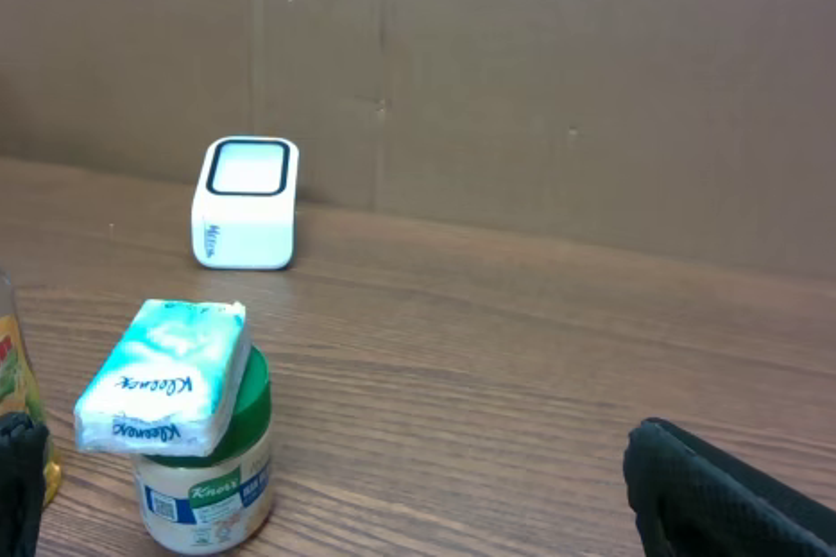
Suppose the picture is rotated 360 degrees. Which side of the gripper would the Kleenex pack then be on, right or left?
left

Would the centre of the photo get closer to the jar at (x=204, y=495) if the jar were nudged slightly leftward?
no

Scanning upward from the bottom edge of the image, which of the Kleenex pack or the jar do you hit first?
the jar

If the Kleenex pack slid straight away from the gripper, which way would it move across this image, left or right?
left

